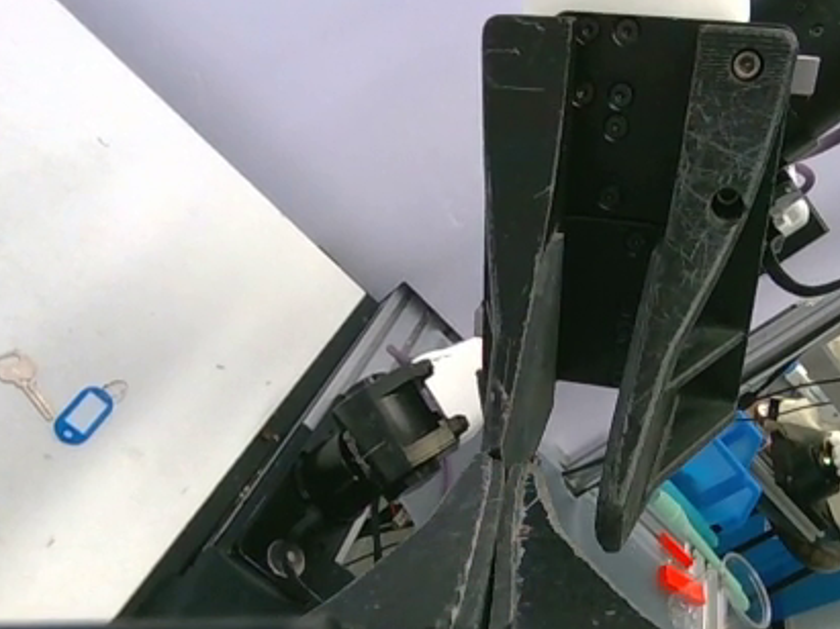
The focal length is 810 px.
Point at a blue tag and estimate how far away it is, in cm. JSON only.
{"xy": [90, 409], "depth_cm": 53.0}
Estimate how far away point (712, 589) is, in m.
1.032
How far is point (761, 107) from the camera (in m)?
0.177
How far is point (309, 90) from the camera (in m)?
0.774
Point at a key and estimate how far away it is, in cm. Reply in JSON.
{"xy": [13, 368], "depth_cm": 50.7}
